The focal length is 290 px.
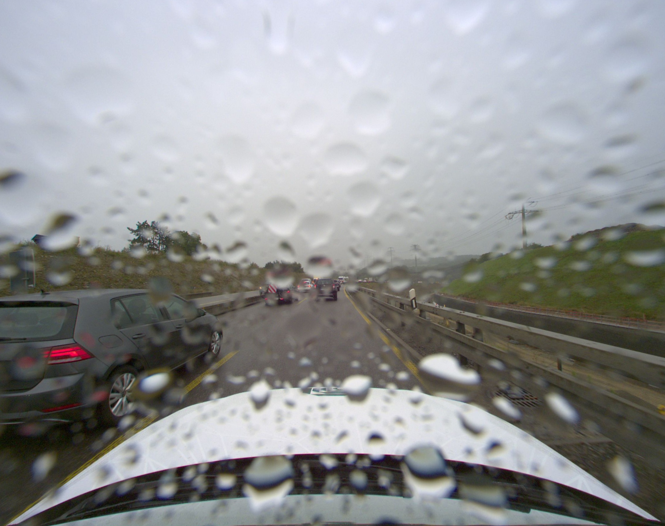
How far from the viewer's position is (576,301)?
59.9 metres

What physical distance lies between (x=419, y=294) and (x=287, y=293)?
454 inches

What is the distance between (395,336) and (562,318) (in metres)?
65.4

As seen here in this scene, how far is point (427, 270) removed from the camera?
22.2 ft

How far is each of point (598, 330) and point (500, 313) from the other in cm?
3362

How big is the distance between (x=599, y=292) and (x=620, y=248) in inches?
1020

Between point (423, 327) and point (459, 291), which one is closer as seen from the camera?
point (423, 327)

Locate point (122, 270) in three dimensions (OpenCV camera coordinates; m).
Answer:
(-23.52, 0.88, 31.46)

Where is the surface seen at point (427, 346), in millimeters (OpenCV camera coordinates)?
(2095, 1832, 6395)

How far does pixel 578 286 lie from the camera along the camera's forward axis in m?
65.1

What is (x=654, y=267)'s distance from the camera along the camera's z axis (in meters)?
53.3

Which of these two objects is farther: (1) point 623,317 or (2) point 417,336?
(1) point 623,317

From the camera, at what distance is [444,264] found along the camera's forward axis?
6.63 meters

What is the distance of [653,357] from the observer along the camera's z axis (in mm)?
38444

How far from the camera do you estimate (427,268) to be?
22.1ft

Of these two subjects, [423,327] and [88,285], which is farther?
[88,285]

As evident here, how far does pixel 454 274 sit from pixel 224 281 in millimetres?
53089

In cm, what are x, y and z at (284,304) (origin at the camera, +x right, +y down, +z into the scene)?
(-287, 245, 1712)

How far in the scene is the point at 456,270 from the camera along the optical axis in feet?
20.1

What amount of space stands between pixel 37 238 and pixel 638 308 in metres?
79.8

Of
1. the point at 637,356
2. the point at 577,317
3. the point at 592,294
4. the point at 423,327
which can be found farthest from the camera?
the point at 592,294

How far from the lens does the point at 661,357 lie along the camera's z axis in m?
37.5

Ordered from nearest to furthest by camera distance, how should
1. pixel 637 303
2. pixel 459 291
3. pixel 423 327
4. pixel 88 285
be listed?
pixel 423 327
pixel 459 291
pixel 88 285
pixel 637 303
